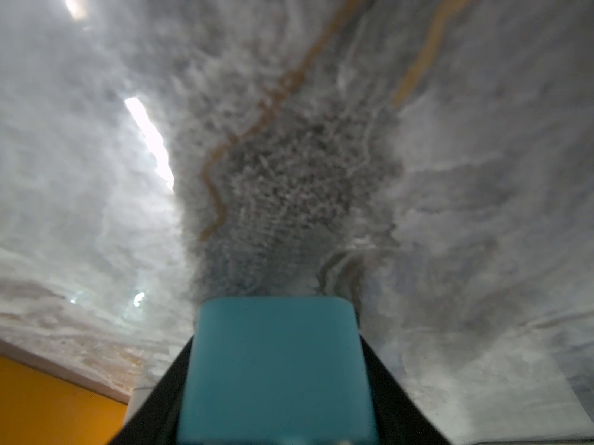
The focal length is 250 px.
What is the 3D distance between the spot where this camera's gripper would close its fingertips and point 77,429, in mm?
135

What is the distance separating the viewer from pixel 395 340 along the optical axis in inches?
3.87

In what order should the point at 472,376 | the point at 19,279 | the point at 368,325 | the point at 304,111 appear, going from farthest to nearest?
the point at 472,376, the point at 368,325, the point at 19,279, the point at 304,111

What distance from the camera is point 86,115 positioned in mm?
36

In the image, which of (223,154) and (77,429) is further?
(77,429)

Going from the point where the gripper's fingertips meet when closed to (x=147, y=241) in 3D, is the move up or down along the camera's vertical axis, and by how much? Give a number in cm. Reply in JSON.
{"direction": "up", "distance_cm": 4.2}

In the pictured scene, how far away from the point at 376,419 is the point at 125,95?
0.088 metres

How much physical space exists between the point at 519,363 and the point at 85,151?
0.157 m

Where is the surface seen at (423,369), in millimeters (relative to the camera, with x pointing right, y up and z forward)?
(55, -60, 118)

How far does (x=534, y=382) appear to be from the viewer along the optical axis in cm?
13.0

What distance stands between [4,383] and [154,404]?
0.305 ft

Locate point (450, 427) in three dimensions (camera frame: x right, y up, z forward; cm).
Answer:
(12.3, -15.4, 22.1)

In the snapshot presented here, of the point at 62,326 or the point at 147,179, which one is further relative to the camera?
the point at 62,326

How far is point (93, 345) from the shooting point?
0.090 m

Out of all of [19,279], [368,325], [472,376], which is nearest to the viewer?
[19,279]

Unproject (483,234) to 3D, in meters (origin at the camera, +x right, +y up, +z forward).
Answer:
(0.039, -0.002, 0.056)

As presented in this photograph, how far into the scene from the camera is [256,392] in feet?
0.208

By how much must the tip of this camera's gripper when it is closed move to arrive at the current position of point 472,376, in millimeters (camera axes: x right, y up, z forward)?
(88, -20, 28)

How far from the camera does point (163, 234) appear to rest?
5.2 cm

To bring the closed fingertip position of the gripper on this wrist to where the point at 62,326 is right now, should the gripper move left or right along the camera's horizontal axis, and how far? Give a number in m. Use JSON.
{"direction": "left", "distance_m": 0.071}

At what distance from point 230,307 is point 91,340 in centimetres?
6.1

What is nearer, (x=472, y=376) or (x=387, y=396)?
(x=387, y=396)

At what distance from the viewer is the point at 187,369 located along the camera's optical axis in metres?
0.071

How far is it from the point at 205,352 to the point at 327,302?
36 mm

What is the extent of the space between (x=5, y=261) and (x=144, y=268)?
3.3 cm

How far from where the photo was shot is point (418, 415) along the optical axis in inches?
2.67

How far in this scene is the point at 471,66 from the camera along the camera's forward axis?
3.6cm
